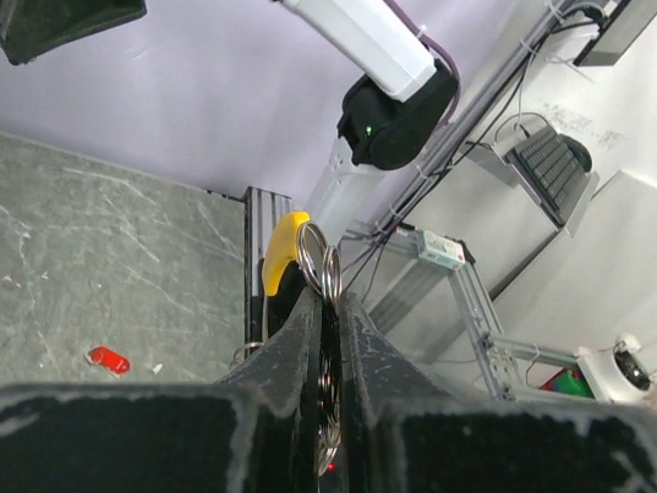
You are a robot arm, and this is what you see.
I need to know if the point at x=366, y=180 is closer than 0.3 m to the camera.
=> No.
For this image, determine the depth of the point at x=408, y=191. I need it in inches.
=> I'd estimate 38.8 in.
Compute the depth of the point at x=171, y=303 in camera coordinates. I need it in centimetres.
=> Its depth is about 70.5 cm.
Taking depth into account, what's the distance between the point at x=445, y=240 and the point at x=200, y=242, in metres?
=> My estimate is 0.587 m.
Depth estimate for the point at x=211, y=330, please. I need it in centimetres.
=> I'd estimate 70.7 cm.
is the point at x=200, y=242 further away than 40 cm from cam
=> Yes.
